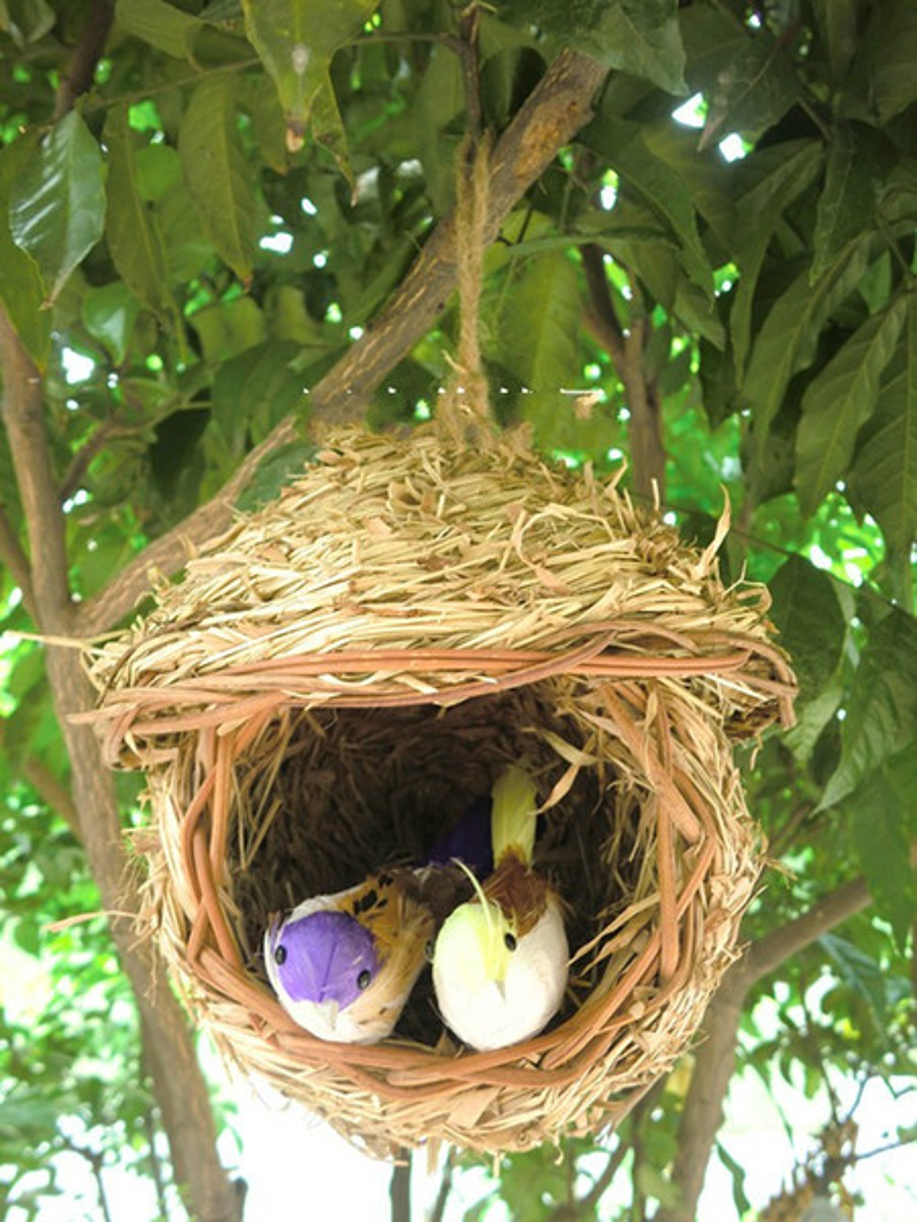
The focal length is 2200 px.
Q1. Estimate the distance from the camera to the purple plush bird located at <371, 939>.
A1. 640 mm

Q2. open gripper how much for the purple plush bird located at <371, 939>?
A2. 35 mm

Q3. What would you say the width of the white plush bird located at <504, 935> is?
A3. 36 mm

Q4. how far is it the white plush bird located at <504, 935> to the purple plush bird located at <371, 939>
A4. 44 mm

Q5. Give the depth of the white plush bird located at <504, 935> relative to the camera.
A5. 619 mm

